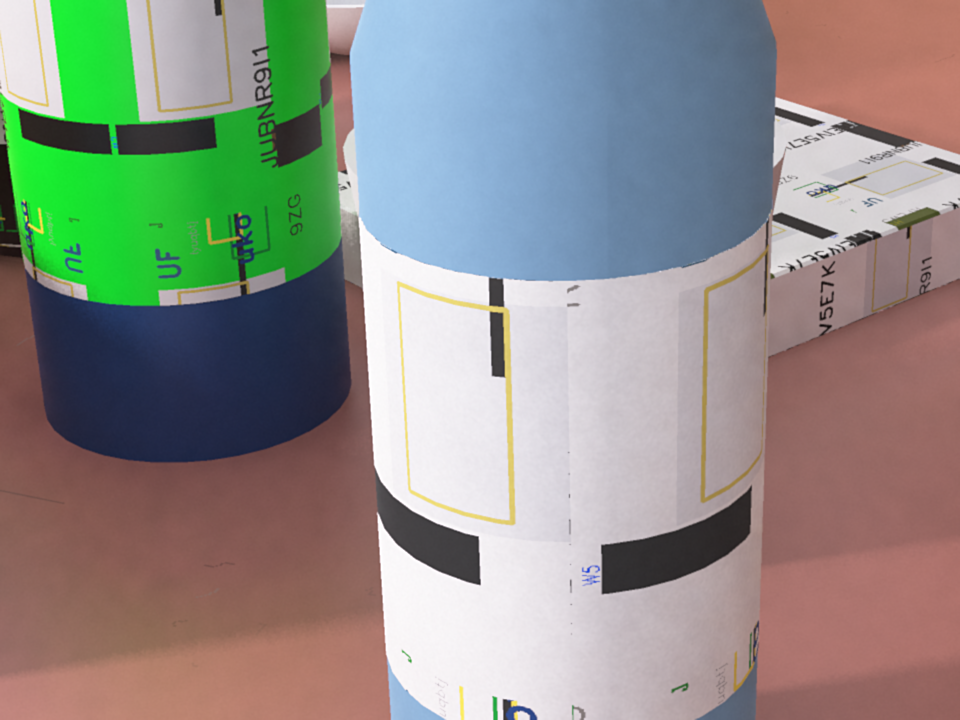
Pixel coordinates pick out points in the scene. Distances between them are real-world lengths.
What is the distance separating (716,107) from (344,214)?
295mm

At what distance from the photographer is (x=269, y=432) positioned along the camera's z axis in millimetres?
472

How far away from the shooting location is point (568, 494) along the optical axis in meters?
0.280

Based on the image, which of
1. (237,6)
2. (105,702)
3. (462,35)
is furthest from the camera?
(237,6)

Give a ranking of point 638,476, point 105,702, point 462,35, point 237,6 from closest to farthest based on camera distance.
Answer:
point 462,35, point 638,476, point 105,702, point 237,6

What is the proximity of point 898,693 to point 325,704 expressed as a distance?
0.107 meters

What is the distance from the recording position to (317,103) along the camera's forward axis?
0.456 metres

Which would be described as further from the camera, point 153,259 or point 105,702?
point 153,259

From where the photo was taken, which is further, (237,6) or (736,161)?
(237,6)

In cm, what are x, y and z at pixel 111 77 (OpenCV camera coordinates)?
(-7.8, -6.0, 42.8)

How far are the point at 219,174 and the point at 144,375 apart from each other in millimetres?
51

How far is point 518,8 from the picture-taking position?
256 mm

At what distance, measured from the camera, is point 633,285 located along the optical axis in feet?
0.879

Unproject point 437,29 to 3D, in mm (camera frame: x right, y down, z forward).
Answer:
(-6, -43, 261)

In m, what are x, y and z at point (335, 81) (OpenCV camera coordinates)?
(-0.052, -0.101, 0.727)

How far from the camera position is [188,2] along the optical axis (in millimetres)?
423

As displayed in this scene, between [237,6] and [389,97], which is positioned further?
[237,6]

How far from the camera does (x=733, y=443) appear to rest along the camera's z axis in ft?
0.949

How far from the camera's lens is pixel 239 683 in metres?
0.386

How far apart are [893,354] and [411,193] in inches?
10.38

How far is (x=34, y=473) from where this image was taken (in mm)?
466

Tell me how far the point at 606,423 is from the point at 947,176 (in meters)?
0.307
